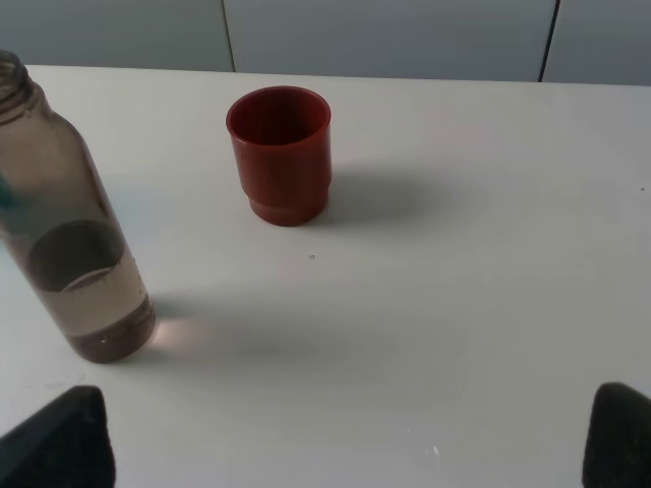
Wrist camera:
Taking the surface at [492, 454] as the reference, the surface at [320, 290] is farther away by 0.09 meters.
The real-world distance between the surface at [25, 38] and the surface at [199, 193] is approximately 0.47 meters.
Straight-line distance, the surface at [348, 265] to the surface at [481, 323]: 0.11 meters.
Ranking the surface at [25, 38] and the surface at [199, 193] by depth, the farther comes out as the surface at [25, 38].
